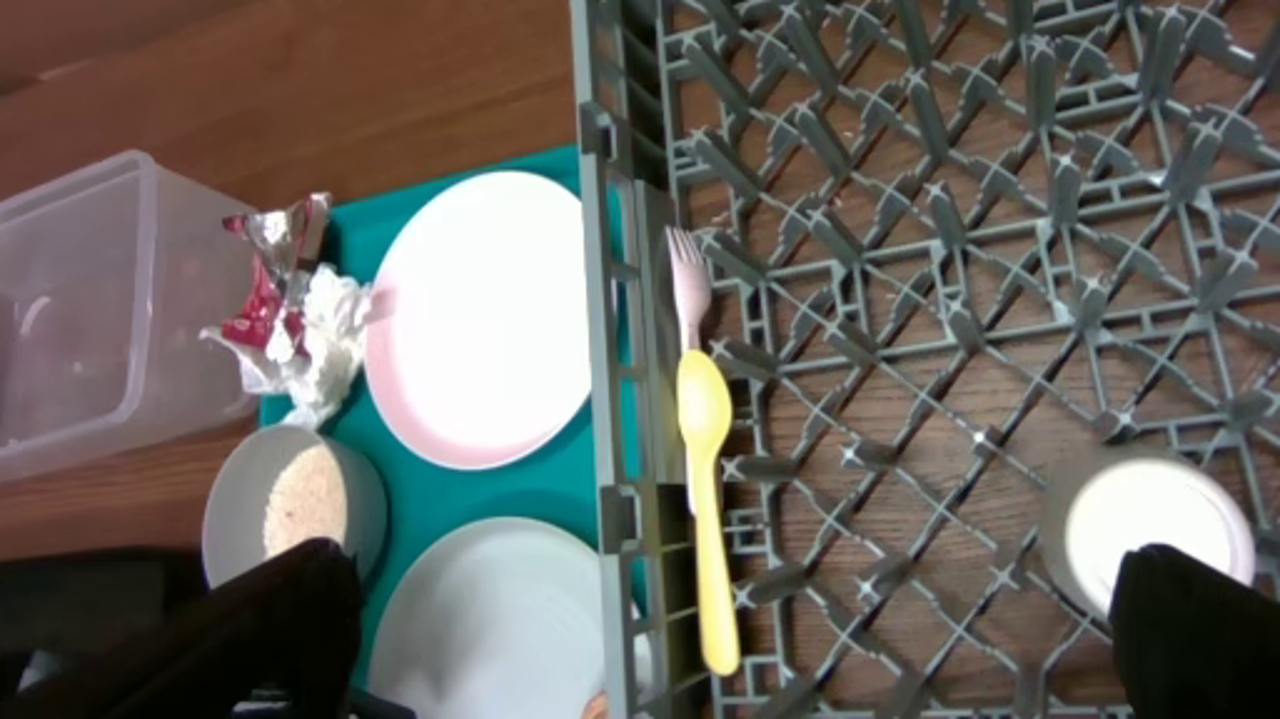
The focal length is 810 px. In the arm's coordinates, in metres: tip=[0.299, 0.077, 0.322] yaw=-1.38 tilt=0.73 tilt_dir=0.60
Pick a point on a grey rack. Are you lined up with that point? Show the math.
Grey rack: at (1071, 106)
Where the gripper would land if lowered straight down: (957, 503)
Gap right in the image ≈ 0.066 m
Gap up in the image ≈ 0.196 m
Image right, in the arm's axes = (cos(yaw), sin(yaw)) = (cos(-1.38), sin(-1.38)) = (0.190, -0.982)
Image up, in the arm's axes = (-sin(yaw), cos(yaw)) = (0.982, 0.190)
Move = gap right * image right + gap up * image up = 0.066 * (0.190, -0.982) + 0.196 * (0.982, 0.190) = (0.205, -0.028) m
New position = tip + move = (0.299, 0.077) + (0.205, -0.028) = (0.504, 0.049) m
Length of the move = sqrt(0.205^2 + (-0.028)^2) = 0.207 m
Lined up (within 0.02 m)? 0.207 >= 0.02, so no
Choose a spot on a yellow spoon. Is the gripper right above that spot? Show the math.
Yellow spoon: at (699, 383)
Where the gripper would land if lowered straight down: (957, 503)
Gap right in the image ≈ -0.118 m
Gap up in the image ≈ 0.057 m
Image right, in the arm's axes = (cos(yaw), sin(yaw)) = (cos(-1.38), sin(-1.38)) = (0.190, -0.982)
Image up, in the arm's axes = (-sin(yaw), cos(yaw)) = (0.982, 0.190)
Move = gap right * image right + gap up * image up = -0.118 * (0.190, -0.982) + 0.057 * (0.982, 0.190) = (0.034, 0.127) m
New position = tip + move = (0.299, 0.077) + (0.034, 0.127) = (0.333, 0.204) m
Length of the move = sqrt(0.034^2 + 0.127^2) = 0.131 m
Lined up (within 0.02 m)? 0.131 >= 0.02, so no
